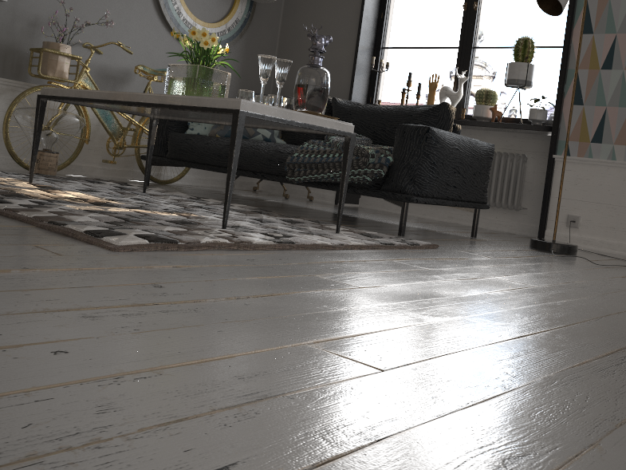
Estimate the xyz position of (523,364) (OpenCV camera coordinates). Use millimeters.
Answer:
(371, 226, 1272)

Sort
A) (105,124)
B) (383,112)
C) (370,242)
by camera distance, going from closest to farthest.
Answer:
(370,242), (383,112), (105,124)

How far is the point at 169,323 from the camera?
48.2 inches

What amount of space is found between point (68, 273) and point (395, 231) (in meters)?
2.58

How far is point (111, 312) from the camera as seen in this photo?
1242mm

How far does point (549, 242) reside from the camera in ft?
12.8

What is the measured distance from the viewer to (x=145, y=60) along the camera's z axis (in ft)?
17.7

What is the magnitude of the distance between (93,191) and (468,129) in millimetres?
3111

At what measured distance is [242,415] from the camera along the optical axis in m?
0.84

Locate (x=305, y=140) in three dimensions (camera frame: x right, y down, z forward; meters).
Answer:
(-0.05, -0.64, 4.77)

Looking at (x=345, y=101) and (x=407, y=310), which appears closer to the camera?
(x=407, y=310)

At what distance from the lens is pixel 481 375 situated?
1161 mm

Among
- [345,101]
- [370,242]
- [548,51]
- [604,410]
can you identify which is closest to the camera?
[604,410]

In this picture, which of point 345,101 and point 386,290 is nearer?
point 386,290

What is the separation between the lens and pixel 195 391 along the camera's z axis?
0.90 m

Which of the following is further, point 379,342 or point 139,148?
point 139,148

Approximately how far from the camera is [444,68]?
131 feet

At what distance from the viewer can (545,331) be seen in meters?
1.61

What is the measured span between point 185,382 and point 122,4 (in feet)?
15.8

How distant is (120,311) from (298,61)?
17.5ft

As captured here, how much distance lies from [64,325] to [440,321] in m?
0.80

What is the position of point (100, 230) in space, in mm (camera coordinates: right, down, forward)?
(-626, -15, 2088)

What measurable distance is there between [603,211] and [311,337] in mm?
3877
